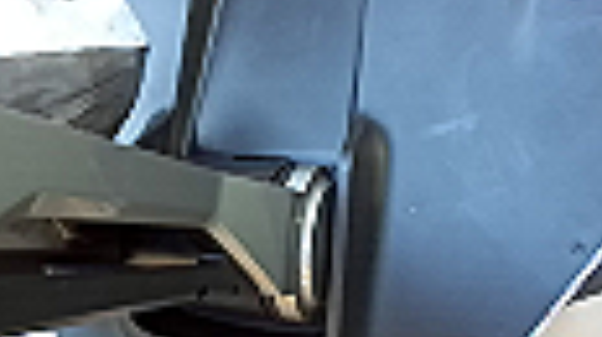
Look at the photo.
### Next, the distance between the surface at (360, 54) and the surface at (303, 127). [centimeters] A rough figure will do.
9

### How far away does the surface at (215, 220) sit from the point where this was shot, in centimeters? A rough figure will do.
27

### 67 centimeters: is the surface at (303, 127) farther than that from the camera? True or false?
false

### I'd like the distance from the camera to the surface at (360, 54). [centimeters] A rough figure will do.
44

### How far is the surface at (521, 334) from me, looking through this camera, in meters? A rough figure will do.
0.36

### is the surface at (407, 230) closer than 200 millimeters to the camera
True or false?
false

